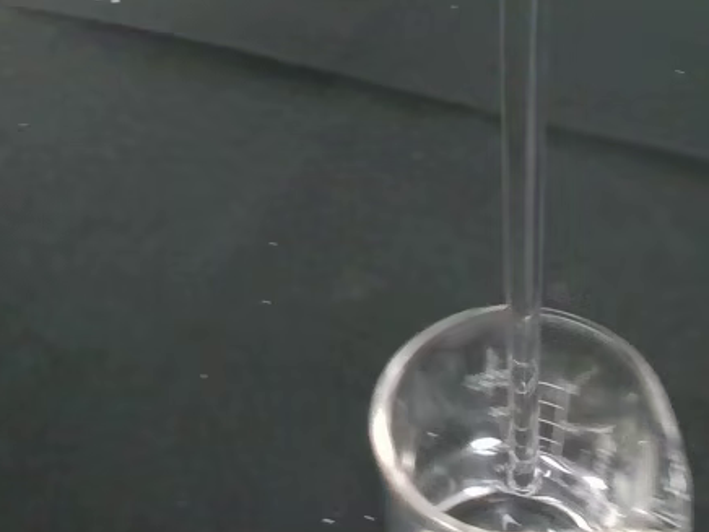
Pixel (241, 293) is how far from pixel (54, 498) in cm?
10.3

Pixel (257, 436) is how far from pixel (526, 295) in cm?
11.4

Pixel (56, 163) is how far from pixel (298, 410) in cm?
18.1

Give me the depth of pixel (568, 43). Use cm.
48.8

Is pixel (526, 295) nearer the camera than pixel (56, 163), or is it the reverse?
pixel (526, 295)

